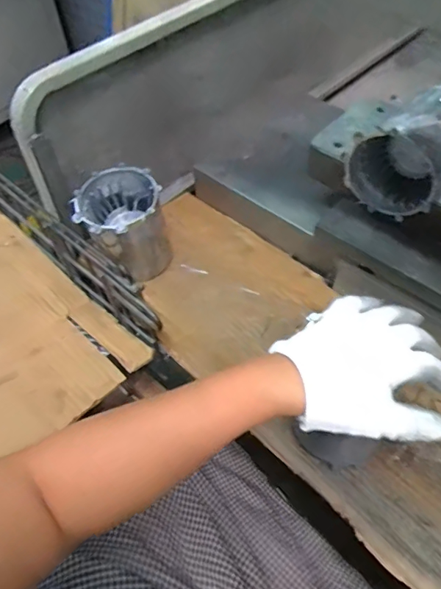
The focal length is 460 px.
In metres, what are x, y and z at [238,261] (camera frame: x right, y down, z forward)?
(0.024, -0.045, 0.624)

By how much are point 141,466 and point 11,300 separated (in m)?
0.342

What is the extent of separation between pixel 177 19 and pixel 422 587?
645mm

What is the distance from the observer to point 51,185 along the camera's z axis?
22.89 inches

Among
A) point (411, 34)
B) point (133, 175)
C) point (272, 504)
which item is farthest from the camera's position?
point (411, 34)

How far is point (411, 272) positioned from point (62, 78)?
1.366 feet

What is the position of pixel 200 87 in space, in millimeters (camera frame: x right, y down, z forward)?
(-29, -296, 665)

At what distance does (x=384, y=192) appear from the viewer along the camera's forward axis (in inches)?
20.45

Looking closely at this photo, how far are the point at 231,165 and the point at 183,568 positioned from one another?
500 mm

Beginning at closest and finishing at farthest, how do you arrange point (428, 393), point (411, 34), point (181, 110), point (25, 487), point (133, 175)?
1. point (25, 487)
2. point (428, 393)
3. point (133, 175)
4. point (181, 110)
5. point (411, 34)

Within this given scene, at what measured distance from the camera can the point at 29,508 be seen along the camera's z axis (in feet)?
1.058

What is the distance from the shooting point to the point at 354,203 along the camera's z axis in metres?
0.521

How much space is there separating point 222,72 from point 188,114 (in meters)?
0.077

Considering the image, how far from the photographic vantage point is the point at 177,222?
656 mm

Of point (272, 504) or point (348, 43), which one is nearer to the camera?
point (272, 504)

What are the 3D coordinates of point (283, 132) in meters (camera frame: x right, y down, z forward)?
(0.096, -0.248, 0.712)

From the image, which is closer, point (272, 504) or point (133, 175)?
point (133, 175)

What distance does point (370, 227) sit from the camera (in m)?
0.509

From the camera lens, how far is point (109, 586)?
0.490 meters

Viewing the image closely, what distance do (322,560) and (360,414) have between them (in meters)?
0.432

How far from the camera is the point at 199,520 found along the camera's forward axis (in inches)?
23.76

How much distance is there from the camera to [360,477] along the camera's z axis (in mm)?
442

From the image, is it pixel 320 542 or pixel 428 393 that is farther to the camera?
pixel 320 542
